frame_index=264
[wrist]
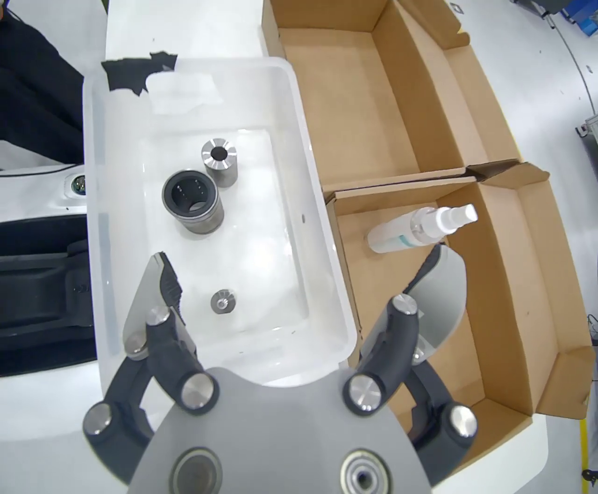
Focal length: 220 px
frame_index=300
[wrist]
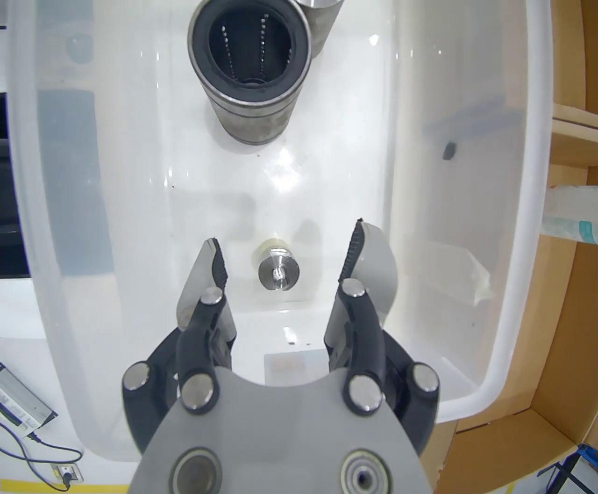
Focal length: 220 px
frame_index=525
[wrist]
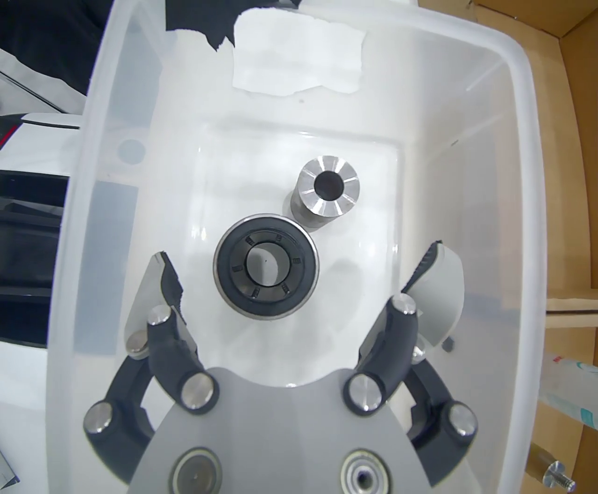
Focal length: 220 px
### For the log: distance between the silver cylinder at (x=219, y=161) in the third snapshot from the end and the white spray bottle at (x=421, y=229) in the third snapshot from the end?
It comes to 0.222m.

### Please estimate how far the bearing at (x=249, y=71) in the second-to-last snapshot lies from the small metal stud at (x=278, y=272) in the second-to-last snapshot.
Estimated: 0.123m.

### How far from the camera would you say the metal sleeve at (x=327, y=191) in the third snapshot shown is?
Around 0.136m.

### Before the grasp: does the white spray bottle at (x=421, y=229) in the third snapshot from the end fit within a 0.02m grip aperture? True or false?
false

